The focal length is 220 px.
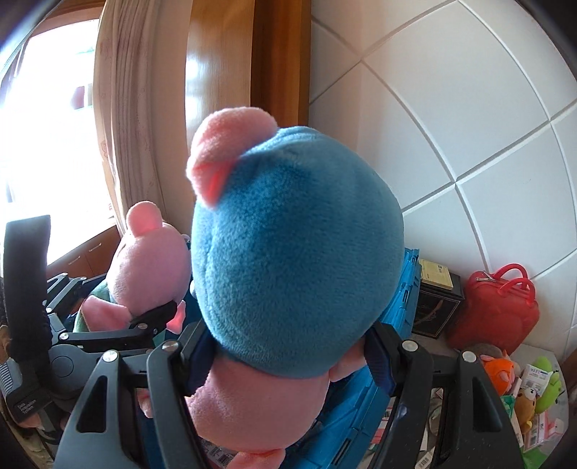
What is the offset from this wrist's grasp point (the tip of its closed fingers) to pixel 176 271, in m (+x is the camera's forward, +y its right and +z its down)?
(0.022, -0.085, -0.016)

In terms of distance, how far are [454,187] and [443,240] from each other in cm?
16.0

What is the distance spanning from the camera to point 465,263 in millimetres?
512

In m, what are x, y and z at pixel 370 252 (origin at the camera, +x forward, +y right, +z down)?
(0.072, 0.028, 0.003)

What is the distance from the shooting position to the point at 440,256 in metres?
0.551

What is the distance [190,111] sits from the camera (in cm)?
59.8

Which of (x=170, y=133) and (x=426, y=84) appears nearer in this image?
(x=426, y=84)

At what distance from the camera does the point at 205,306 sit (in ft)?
0.270

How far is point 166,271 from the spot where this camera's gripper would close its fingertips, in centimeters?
9.3

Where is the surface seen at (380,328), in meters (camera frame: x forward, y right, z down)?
(0.090, 0.042, 0.039)

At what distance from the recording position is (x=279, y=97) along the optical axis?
49.0 centimetres

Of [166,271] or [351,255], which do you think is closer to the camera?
[351,255]

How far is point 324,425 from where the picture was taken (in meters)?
0.258

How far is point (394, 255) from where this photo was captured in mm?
77

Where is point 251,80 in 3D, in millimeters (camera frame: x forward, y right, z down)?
(457, -95, -424)

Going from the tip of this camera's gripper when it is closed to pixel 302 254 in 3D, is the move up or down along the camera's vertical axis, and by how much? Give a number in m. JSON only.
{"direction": "up", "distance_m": 0.033}

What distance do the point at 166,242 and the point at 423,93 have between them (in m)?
0.627

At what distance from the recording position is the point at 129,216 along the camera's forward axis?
149 mm

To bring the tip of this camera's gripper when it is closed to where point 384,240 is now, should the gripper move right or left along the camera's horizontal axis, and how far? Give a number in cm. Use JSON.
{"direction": "right", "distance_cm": 3.3}

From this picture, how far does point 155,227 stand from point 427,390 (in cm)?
19.5

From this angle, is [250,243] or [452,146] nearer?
[250,243]

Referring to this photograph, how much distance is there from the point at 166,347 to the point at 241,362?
0.033 m

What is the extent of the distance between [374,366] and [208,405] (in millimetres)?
80

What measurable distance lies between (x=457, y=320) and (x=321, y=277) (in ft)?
2.109

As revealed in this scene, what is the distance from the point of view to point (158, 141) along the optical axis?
1.041 m

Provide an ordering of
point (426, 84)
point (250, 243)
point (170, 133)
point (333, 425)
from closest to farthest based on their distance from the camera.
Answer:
point (250, 243), point (333, 425), point (426, 84), point (170, 133)

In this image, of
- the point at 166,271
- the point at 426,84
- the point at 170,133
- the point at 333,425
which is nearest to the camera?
the point at 166,271
